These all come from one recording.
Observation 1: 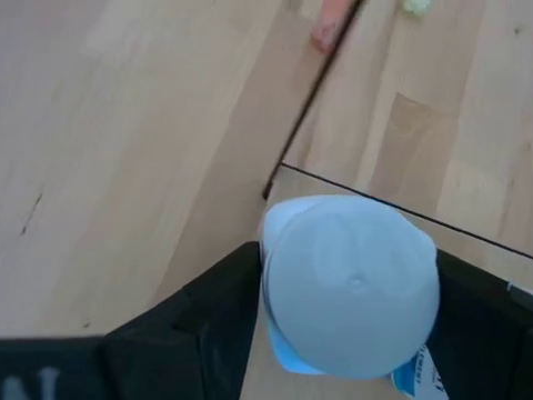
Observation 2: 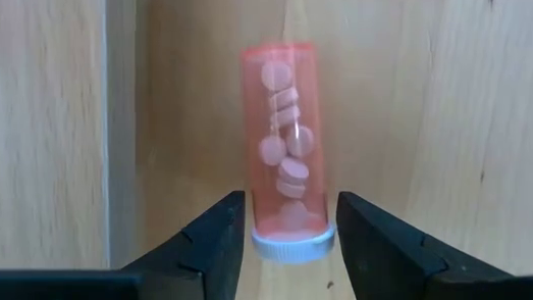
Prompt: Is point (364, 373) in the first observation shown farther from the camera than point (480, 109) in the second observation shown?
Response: Nope.

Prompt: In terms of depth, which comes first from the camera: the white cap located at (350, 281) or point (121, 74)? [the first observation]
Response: The white cap located at (350, 281).

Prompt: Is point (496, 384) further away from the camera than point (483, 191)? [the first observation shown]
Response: Nope.

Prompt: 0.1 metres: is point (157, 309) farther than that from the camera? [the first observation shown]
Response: Nope.

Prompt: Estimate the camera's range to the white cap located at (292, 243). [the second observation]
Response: About 0.098 metres.

